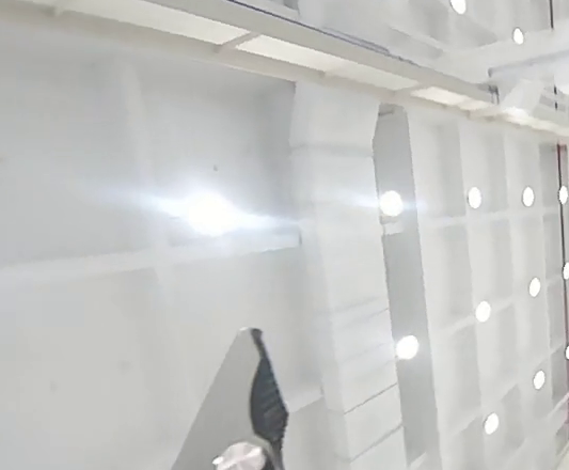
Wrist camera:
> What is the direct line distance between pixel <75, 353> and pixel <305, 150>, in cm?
That's roughly 208.1 cm.
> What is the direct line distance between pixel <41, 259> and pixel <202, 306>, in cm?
That's roughly 98.8 cm.
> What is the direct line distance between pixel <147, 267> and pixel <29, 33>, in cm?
That's roughly 148.6 cm.
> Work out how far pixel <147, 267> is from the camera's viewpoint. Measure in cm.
Its depth is about 372.5 cm.
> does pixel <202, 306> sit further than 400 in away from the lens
no
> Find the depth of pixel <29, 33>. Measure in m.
Maybe 3.511 m.
